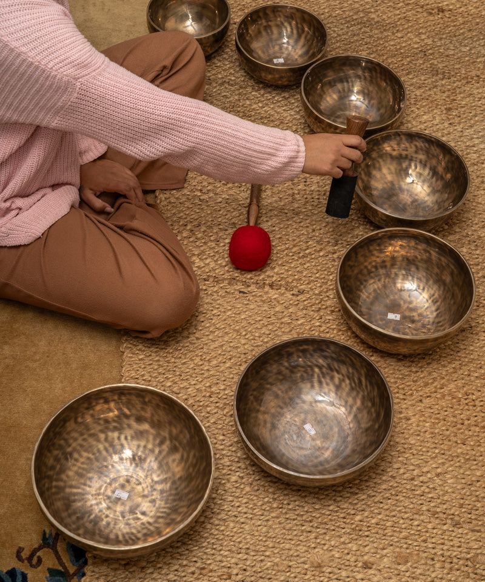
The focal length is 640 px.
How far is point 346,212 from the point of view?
4.45 feet

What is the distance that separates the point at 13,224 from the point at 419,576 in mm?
936

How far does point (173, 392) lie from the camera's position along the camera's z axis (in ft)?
4.03

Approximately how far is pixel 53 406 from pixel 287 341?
46 cm

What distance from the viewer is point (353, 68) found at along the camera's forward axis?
69.4 inches

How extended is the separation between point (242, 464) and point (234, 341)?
0.86 ft

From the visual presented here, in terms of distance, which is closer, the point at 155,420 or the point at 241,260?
the point at 155,420

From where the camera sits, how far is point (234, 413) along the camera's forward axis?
111 centimetres

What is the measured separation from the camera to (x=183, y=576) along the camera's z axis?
1.03 meters

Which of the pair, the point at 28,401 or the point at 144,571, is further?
the point at 28,401

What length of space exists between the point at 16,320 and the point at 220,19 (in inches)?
43.9

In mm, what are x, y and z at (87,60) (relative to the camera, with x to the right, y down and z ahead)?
(-243, -361, 1002)

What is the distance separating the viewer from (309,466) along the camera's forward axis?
112cm

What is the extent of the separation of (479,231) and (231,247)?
0.58 m

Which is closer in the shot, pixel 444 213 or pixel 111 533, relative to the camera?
pixel 111 533

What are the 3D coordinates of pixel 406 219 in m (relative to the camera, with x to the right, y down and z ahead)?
(0.36, -0.15, 1.39)

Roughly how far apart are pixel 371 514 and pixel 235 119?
734 millimetres

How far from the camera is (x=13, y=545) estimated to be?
105 centimetres

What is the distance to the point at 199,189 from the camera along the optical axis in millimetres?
1542

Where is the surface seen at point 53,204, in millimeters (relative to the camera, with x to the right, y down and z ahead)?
(-369, -168, 1245)

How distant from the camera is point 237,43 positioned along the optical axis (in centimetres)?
178
